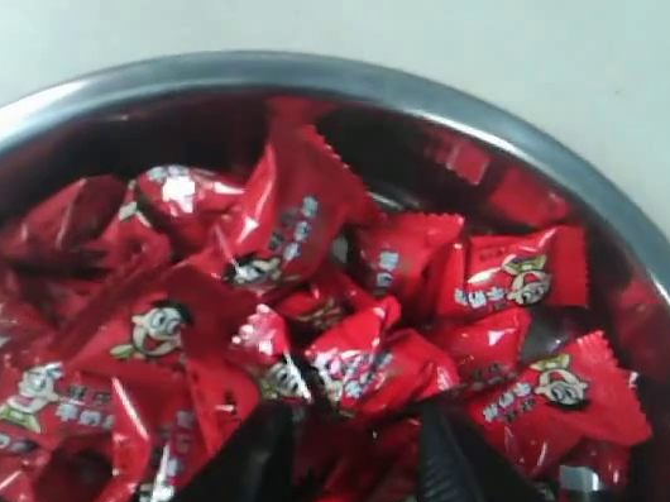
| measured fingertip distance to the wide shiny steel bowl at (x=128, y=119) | 8.0 centimetres |
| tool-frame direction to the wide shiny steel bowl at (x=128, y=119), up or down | up |
